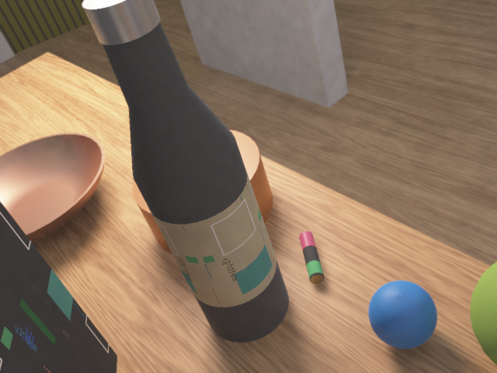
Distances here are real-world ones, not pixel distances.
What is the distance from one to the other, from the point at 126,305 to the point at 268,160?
18.5cm

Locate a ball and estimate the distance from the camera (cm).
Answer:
[402, 314], 30.2 cm

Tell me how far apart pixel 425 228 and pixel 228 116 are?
36.86 inches

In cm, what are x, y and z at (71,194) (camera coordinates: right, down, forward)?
(-17.7, 0.8, 53.6)

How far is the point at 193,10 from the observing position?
2.23 metres

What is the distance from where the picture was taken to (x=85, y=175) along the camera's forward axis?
54.8 cm

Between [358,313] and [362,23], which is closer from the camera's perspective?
[358,313]

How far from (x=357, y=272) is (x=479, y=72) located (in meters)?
1.71

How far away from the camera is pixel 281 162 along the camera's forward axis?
5.797ft

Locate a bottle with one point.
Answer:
(192, 177)

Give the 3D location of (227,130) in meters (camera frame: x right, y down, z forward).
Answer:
(-0.011, -0.031, 0.290)

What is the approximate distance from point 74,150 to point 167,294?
23.4 cm

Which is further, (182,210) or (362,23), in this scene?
(362,23)

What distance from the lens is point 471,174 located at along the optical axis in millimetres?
1501

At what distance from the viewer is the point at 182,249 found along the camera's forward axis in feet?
1.00

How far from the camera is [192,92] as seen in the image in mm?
271

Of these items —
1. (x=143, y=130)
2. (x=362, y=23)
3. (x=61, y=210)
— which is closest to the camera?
(x=143, y=130)

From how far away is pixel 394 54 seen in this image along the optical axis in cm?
209.1

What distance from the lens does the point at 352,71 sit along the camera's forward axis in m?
2.08
